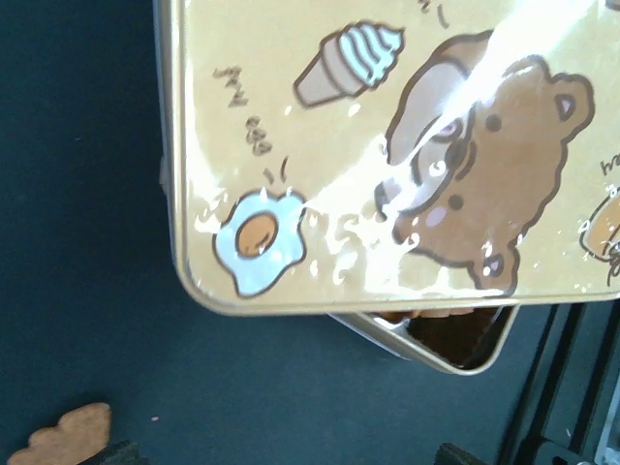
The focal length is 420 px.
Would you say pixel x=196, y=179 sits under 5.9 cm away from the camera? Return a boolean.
false
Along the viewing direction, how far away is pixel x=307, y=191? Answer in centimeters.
The z-distance from the camera to pixel x=307, y=191 is 12.6 cm.
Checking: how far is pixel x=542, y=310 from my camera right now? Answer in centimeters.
The depth at pixel x=542, y=310 is 27.9 cm.
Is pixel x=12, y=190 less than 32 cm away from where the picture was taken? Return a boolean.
true
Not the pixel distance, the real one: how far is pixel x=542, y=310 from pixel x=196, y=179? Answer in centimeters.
Straight-line distance, pixel x=542, y=310 to pixel x=196, y=179: 25.2 cm.
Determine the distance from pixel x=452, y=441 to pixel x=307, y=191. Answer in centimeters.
The actual distance between pixel x=452, y=441 and pixel x=307, y=191 is close to 20.4 cm.
